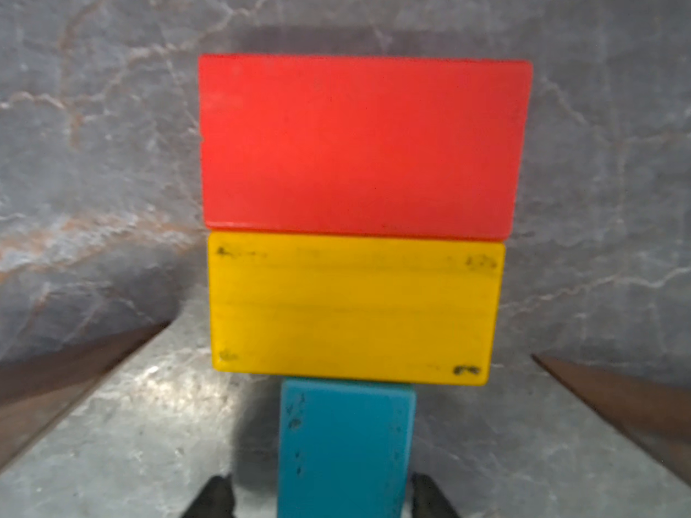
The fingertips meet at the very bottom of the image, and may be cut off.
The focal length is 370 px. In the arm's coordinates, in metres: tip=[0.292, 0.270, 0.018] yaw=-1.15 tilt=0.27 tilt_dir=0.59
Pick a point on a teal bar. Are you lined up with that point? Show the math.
Teal bar: pixel (343, 484)
Going straight down, the gripper lands at: (315, 504)
Gap right in the image ≈ 0.007 m
Gap up in the image ≈ 0.012 m
Image right, in the arm's axes = (cos(yaw), sin(yaw)) = (cos(-1.15), sin(-1.15)) = (0.408, -0.913)
Image up, in the arm's axes = (-sin(yaw), cos(yaw)) = (0.913, 0.408)
Move = gap right · image right + gap up · image up = 0.007 · (0.408, -0.913) + 0.012 · (0.913, 0.408) = (0.014, -0.001) m
New position = tip + move = (0.292, 0.270) + (0.014, -0.001) = (0.306, 0.269) m
Length of the move = √(0.014² + (-0.001)²) = 0.014 m
Lined up (within 0.02 m)? 0.014 < 0.02, so yes
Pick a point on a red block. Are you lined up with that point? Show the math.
Red block: pixel (362, 147)
Going straight down, the gripper lands at: (315, 504)
Gap right in the image ≈ 0.009 m
Gap up in the image ≈ 0.079 m
Image right, in the arm's axes = (cos(yaw), sin(yaw)) = (cos(-1.15), sin(-1.15)) = (0.408, -0.913)
Image up, in the arm's axes = (-sin(yaw), cos(yaw)) = (0.913, 0.408)
Move = gap right · image right + gap up · image up = 0.009 · (0.408, -0.913) + 0.079 · (0.913, 0.408) = (0.076, 0.024) m
New position = tip + move = (0.292, 0.270) + (0.076, 0.024) = (0.368, 0.294) m
Length of the move = √(0.076² + 0.024²) = 0.080 m
Lined up (within 0.02 m)? 0.080 ≥ 0.02, so no
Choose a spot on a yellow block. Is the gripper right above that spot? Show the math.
Yellow block: pixel (354, 306)
Going straight down, the gripper lands at: (315, 504)
Gap right in the image ≈ 0.009 m
Gap up in the image ≈ 0.051 m
Image right, in the arm's axes = (cos(yaw), sin(yaw)) = (cos(-1.15), sin(-1.15)) = (0.408, -0.913)
Image up, in the arm's axes = (-sin(yaw), cos(yaw)) = (0.913, 0.408)
Move = gap right · image right + gap up · image up = 0.009 · (0.408, -0.913) + 0.051 · (0.913, 0.408) = (0.050, 0.013) m
New position = tip + move = (0.292, 0.270) + (0.050, 0.013) = (0.342, 0.283) m
Length of the move = √(0.050² + 0.013²) = 0.052 m
Lined up (within 0.02 m)? 0.052 ≥ 0.02, so no
